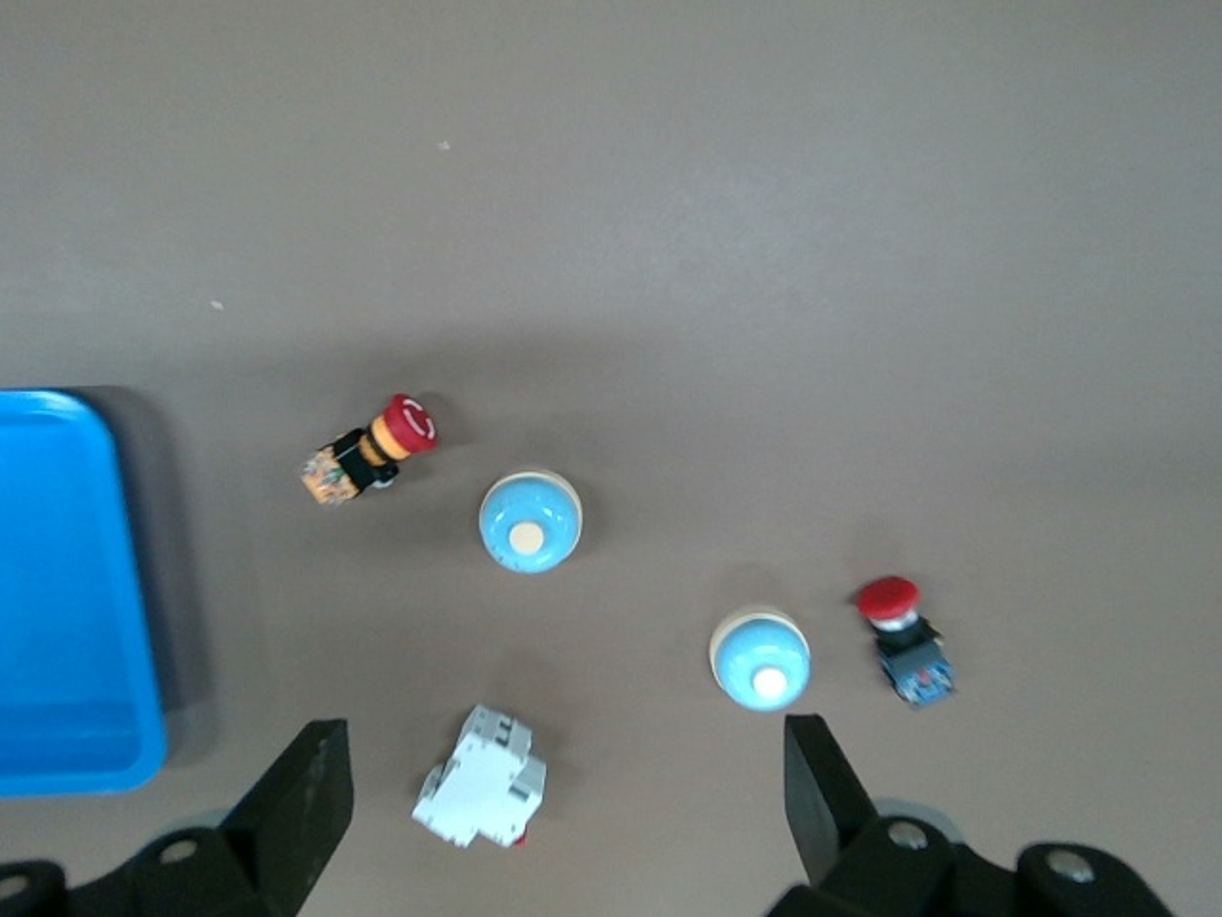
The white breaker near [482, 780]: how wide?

The white breaker near [482, 780]: about 68 millimetres.

